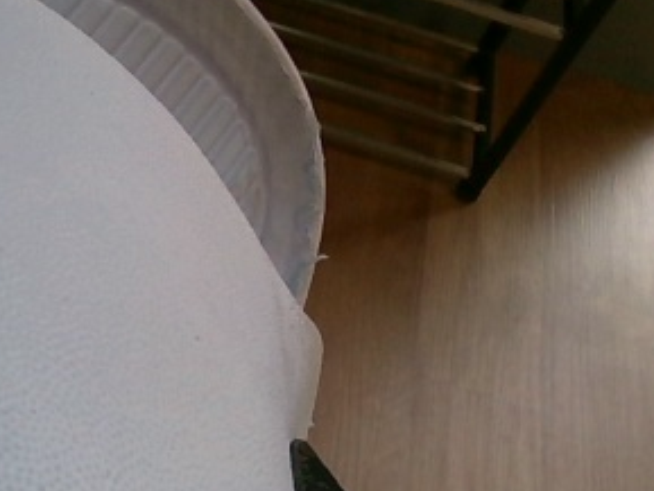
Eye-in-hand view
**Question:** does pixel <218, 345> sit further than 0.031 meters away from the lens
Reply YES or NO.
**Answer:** YES

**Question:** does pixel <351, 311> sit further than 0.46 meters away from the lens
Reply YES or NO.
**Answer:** YES

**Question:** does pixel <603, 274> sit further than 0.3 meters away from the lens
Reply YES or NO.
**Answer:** YES

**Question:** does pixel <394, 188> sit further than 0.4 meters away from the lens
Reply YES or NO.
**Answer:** YES

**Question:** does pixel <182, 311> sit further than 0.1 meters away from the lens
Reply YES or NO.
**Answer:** NO

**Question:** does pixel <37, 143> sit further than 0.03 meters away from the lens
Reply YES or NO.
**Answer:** YES

